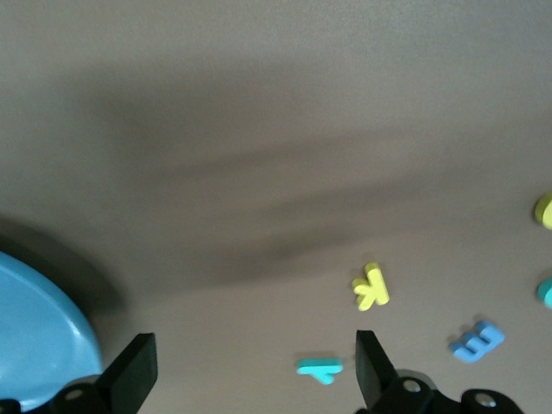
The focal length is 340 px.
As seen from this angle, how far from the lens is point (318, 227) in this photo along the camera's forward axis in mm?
219

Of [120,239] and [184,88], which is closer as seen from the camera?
[184,88]

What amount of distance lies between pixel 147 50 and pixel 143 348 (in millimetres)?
141

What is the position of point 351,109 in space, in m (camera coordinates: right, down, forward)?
(0.042, -0.054, 0.187)

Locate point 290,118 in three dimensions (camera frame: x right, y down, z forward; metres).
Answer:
(0.008, -0.049, 0.188)

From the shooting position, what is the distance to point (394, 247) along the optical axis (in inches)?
8.94

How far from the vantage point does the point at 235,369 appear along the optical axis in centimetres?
27.6

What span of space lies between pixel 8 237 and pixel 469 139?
0.291 m

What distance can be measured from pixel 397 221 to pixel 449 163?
0.155ft

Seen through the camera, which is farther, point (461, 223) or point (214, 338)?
point (214, 338)

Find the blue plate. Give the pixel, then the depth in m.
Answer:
(32, 336), 0.244 m

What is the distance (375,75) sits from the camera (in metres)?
0.179

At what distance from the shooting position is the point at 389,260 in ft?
0.760

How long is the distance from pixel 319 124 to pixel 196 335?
18.2cm

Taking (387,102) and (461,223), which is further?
(461,223)

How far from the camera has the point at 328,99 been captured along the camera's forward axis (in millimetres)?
184

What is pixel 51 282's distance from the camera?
21.0cm

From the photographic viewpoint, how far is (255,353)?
268mm
